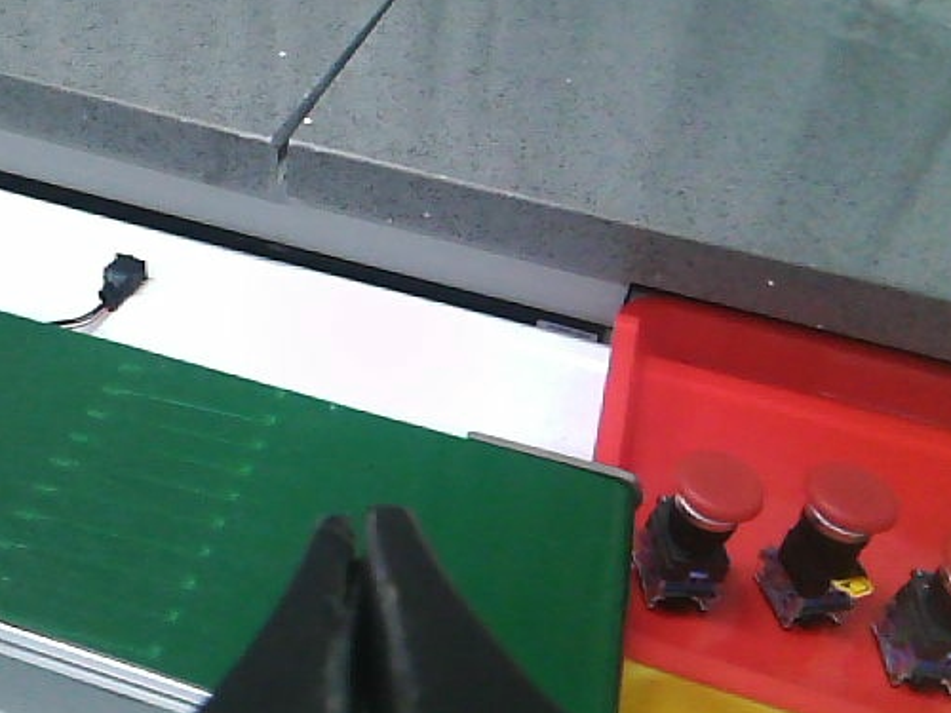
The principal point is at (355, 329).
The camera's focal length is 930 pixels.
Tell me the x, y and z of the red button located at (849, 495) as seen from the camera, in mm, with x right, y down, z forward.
(211, 71, 403)
